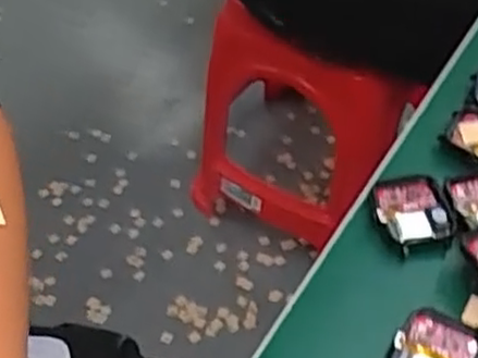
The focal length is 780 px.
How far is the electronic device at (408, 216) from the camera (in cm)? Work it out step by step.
Opposite edges: (380, 182), (406, 256)
Actual size: about 4.2 cm
Size in the image = sqrt((406 - 380)^2 + (256 - 182)^2) = 78 px
Distance = focal length * actual size / size in the image = 780 * 4.2 / 78 = 42.0 cm
